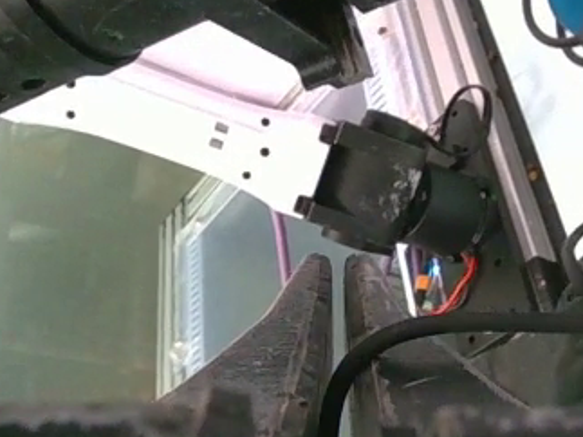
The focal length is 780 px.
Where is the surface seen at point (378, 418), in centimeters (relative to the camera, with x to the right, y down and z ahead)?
(0.8, 1.8, 7.1)

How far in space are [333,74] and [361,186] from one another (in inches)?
12.03

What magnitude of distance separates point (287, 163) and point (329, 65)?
30.0cm

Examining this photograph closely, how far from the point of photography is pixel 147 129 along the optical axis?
1.577 ft

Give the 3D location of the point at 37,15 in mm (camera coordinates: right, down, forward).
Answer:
(-50, -41, 156)

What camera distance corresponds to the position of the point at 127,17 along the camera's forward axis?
160mm

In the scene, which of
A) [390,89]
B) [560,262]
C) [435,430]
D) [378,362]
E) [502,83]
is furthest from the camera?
[390,89]

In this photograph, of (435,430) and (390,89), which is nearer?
(435,430)

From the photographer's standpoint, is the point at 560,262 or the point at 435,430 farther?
the point at 560,262

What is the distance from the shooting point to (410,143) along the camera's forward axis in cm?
50.6

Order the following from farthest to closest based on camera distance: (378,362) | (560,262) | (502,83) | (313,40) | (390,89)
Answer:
(390,89) > (502,83) > (560,262) > (313,40) > (378,362)

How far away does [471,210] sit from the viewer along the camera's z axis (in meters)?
0.541

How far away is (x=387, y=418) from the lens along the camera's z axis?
2.77 inches

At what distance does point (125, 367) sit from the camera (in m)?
1.856

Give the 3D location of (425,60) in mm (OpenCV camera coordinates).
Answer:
(120, -141, 681)

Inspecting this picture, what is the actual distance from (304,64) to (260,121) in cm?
30.0

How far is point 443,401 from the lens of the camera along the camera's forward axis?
7.8 cm

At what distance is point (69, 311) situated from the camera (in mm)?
1711

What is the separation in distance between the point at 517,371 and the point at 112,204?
3.945ft

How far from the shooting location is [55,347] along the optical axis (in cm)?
176.3

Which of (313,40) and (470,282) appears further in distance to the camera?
(470,282)

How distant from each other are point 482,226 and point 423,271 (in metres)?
0.074

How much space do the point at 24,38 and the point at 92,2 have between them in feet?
0.059
